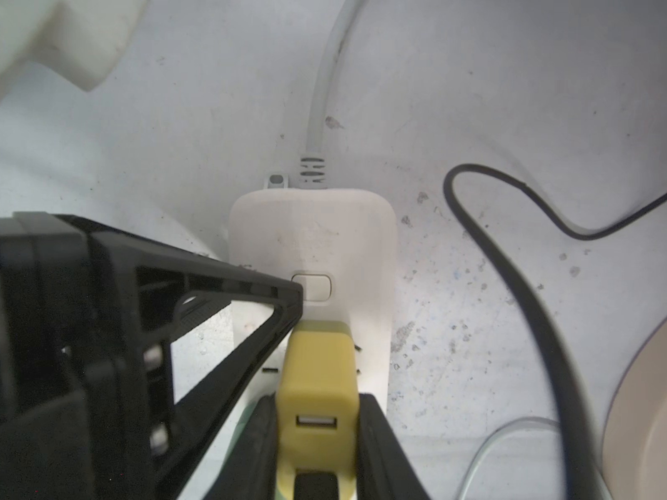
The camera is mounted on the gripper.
Camera-to-pixel <103, 165> range? No need to be exact.
141 millimeters.
Can you tell how far pixel <401, 316> is from the camera? No need to be exact.
160 millimeters.
What's the depth of pixel <612, 232> in this frame? No need to be exact.
154 millimeters.
Between pixel <166, 186> and pixel <324, 34>, what's the distance? No need to be exact.
107 millimeters.
Tell me the distance from the viewpoint to pixel <7, 135>. No need to be exact.
137 millimeters.
What's the straight distance from pixel <401, 316> over to pixel <7, 135>? No need to be exact.
228 millimeters.
Please tell me the depth of pixel <515, 145> as seen from the camera. No need to be exact.
145 millimeters.
Estimate the camera's range to pixel <324, 34>. No need to be exact.
134 millimeters.
